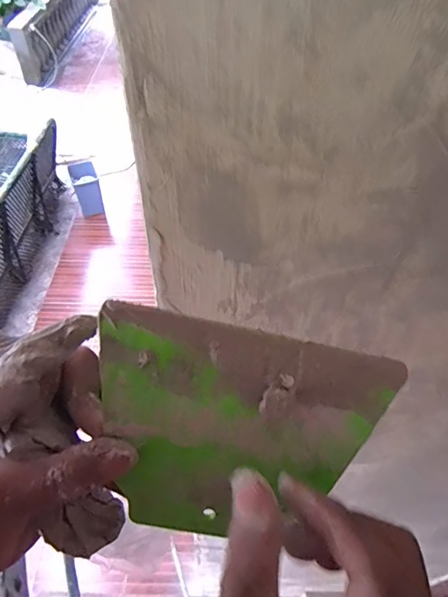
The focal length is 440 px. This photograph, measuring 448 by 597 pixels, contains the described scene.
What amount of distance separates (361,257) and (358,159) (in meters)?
0.09

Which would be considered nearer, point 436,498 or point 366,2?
point 366,2

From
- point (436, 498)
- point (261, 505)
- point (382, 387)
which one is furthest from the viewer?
point (436, 498)

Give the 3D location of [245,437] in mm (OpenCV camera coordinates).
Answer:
(9, 60, 189)

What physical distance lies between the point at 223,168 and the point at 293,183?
0.05 metres

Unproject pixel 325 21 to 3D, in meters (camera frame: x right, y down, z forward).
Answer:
(0.047, -0.129, 0.202)

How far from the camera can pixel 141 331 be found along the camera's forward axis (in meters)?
0.17

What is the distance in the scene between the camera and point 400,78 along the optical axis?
0.22 metres

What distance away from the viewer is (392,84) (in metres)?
0.23

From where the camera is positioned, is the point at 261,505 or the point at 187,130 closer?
the point at 261,505

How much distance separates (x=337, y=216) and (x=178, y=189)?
0.11m

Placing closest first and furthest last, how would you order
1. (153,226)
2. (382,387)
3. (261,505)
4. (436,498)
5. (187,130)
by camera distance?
1. (261,505)
2. (382,387)
3. (187,130)
4. (153,226)
5. (436,498)

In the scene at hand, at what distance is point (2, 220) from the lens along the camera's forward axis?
8.327ft

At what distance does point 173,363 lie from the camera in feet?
0.58

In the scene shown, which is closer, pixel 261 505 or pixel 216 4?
pixel 261 505

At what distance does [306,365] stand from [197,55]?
15.8cm

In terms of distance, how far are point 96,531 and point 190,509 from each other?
0.185 ft

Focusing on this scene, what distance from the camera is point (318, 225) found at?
299mm

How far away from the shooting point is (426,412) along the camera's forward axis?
513 millimetres

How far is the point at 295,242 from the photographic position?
0.31m

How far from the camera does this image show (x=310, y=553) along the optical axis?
18.5cm

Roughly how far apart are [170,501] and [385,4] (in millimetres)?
246

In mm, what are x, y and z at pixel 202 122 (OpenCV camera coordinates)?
(-12, -97, 241)
